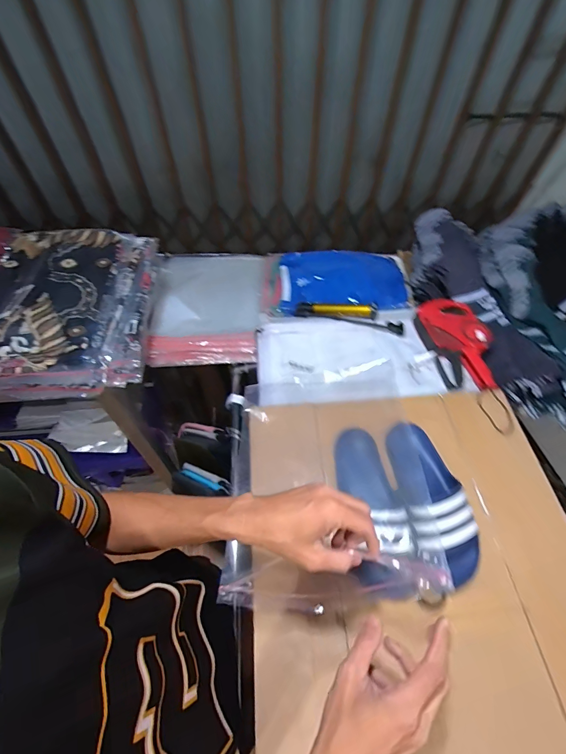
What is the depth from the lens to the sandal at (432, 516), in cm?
54.0
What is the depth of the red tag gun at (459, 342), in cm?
75.3
